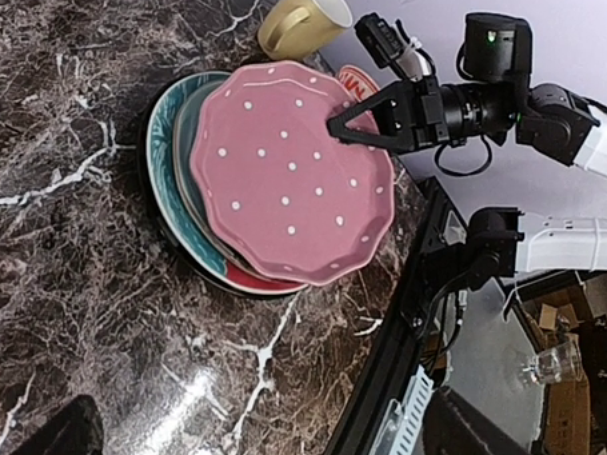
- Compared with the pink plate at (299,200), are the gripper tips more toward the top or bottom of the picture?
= bottom
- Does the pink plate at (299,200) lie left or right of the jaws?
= right
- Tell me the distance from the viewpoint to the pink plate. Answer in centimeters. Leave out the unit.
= 37.8
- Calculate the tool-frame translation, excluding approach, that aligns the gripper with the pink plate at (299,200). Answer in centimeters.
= 3.3 right / 8.5 down
